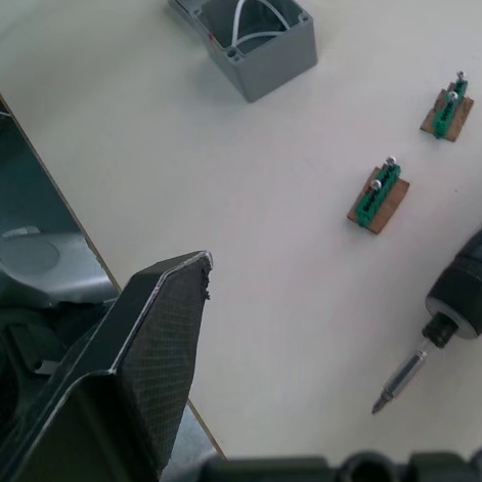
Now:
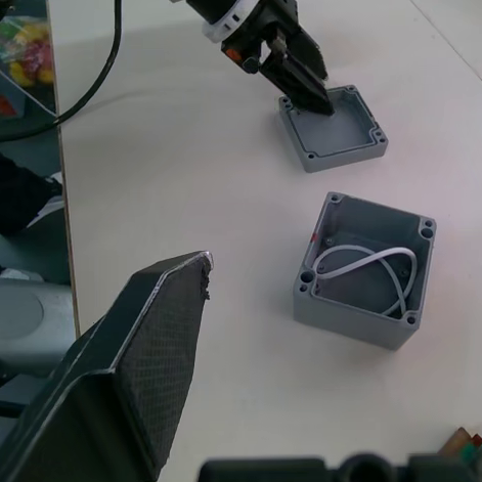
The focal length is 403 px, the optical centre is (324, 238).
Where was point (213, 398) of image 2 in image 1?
[187, 222]
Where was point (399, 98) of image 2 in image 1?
out of view
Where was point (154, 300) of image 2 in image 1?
on the gripper
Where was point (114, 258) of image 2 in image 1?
[80, 162]
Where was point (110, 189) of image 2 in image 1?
[57, 117]
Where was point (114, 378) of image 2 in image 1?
on the gripper
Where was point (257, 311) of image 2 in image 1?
[201, 156]
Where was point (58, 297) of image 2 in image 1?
[66, 240]
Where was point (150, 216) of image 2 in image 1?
[97, 123]
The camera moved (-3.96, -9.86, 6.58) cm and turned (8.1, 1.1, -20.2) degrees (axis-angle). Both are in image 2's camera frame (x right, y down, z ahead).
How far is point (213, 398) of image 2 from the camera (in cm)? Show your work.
Same point in image 1: (187, 222)
Lens distortion: small
Without the rotation = (187, 222) rotated by (-8.1, -1.1, 20.2) degrees = (183, 230)
Parallax in y = 230 - 398 = -168 px
Pixels from centre = 230 - 238 = -8 px
Depth = (focal length · move down - pixels from centre · move ahead) / parallax = (403 · (-9.86) - (-8) · 6.58) / (-168) = (-3973.58 - (-52.64)) / (-168) = -3920.94 / (-168) = 23.3 cm
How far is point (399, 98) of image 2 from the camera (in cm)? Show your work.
Same point in image 1: out of view, so can't triangulate
Estimated depth ≈ 38.3 cm
